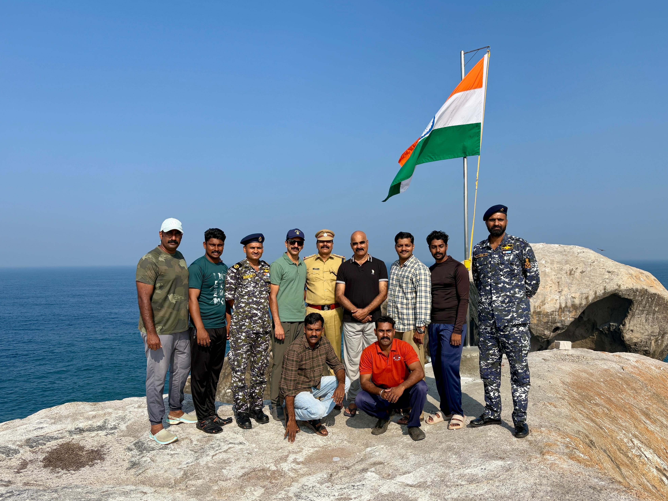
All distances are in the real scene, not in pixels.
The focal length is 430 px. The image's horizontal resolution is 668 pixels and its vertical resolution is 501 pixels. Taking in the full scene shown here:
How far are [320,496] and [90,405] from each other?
15.5ft

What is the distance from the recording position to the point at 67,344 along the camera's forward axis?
124 feet

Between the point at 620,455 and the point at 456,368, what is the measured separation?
242 centimetres

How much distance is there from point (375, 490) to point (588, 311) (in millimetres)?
11693

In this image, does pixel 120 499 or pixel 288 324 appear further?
pixel 288 324

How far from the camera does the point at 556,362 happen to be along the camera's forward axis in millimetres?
8909

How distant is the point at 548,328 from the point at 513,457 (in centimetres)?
860

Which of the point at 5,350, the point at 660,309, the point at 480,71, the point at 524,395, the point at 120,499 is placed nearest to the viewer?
the point at 120,499

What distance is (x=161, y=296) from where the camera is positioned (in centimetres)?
509

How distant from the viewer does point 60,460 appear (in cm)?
500

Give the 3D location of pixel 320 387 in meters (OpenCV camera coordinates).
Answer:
(-0.17, 1.74, 5.49)

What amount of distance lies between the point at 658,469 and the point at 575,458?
258 cm

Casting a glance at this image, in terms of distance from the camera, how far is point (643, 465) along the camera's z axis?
227 inches

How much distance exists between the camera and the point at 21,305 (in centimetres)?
6833

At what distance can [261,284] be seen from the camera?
5617 mm

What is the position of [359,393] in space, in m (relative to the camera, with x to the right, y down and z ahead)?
(0.33, 1.82, 5.50)

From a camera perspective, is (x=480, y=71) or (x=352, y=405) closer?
(x=352, y=405)

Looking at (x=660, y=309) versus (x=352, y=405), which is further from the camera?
(x=660, y=309)

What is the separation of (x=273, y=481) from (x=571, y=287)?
10.3 metres

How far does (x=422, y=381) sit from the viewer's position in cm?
529

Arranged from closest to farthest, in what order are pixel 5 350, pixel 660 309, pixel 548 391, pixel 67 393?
pixel 548 391, pixel 660 309, pixel 67 393, pixel 5 350

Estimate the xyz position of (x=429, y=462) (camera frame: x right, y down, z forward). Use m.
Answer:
(0.98, 2.18, 4.45)

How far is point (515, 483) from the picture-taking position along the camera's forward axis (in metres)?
3.84
